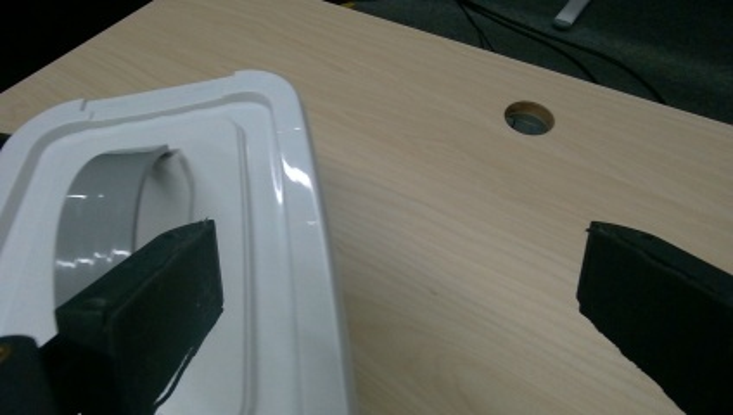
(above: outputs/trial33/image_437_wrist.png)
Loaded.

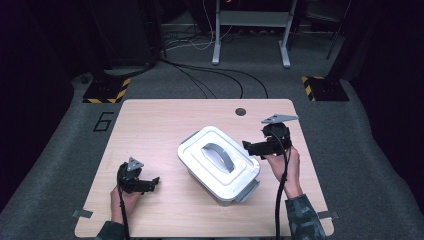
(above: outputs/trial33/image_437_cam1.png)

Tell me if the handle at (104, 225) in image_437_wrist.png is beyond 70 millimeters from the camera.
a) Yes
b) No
a
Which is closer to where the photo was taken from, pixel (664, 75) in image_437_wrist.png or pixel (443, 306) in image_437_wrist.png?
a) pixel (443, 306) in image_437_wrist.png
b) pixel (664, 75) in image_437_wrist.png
a
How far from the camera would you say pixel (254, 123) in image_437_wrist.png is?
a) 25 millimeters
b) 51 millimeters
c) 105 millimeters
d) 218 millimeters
d
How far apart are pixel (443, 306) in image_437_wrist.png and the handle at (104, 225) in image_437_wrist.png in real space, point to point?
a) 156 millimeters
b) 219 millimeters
b
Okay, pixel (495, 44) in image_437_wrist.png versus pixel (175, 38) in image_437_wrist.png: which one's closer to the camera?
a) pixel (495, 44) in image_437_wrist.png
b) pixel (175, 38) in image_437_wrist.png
b
